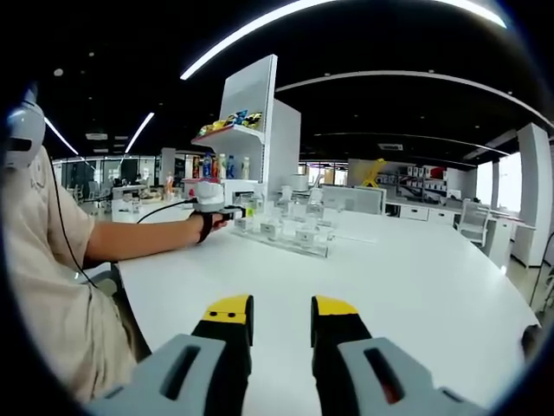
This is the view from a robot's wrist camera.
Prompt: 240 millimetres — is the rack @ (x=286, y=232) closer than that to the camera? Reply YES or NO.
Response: NO

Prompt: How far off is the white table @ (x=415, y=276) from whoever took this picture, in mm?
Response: It's about 290 millimetres away.

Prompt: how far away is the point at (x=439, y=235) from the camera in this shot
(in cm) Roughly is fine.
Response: 59 centimetres or so.

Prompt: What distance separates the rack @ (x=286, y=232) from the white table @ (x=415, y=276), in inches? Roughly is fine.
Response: It's about 13 inches.

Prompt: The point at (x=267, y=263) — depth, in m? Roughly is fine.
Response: It's 0.37 metres away.

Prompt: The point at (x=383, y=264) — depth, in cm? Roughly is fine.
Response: Its depth is about 36 centimetres.

